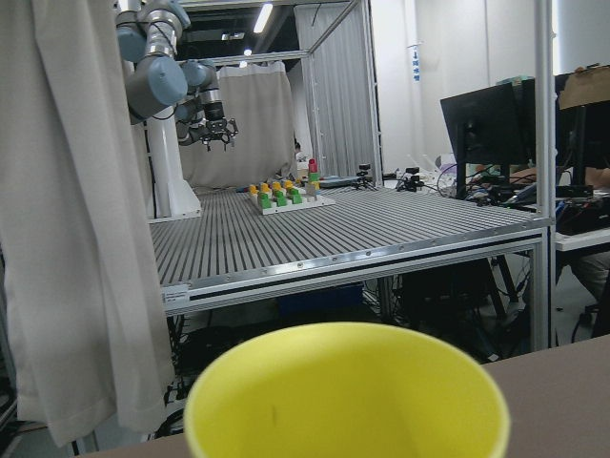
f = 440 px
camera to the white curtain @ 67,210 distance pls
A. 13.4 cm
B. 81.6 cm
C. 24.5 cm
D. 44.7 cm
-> B
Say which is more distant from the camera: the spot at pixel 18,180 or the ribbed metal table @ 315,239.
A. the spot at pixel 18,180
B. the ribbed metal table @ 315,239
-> B
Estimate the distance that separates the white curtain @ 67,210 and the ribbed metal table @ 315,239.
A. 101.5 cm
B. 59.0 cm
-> B
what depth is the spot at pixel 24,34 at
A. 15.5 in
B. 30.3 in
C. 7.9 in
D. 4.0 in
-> B
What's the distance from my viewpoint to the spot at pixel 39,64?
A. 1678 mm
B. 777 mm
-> B
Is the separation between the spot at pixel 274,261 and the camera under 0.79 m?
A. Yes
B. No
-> B
